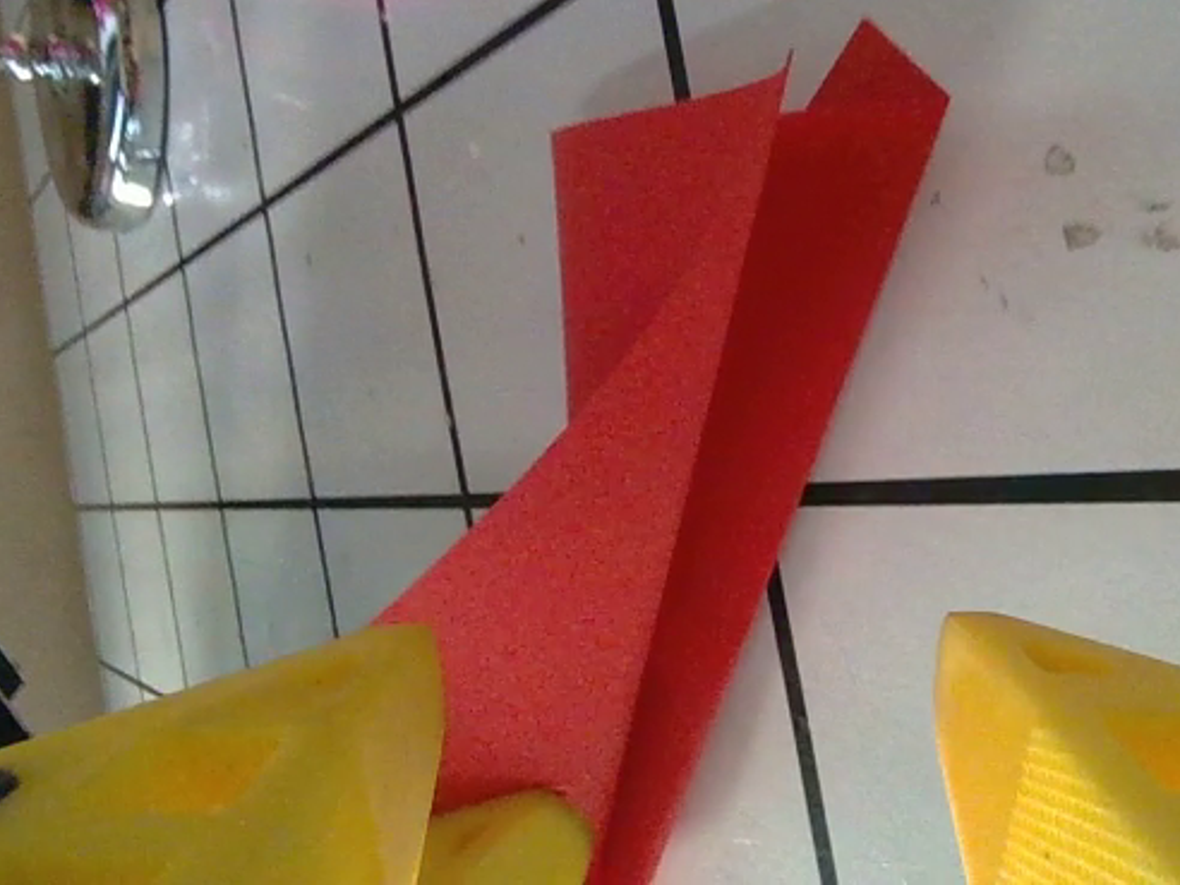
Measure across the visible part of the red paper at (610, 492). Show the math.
True span: about 12.7 cm
Edge pixels: (497, 791), (768, 81)
Span in pixels = sqrt((768 - 497)^2 + (791 - 81)^2) = 760 px
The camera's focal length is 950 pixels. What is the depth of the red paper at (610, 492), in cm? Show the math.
Depth = focal length * true span / span in pixels = 950 * 12.7 / 760 = 15.9 cm
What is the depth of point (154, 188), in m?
0.398
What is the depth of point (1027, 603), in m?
0.128
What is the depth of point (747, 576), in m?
0.158
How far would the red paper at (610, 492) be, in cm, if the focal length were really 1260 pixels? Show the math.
Depth = focal length * true span / span in pixels = 1260 * 12.7 / 760 = 21.1 cm
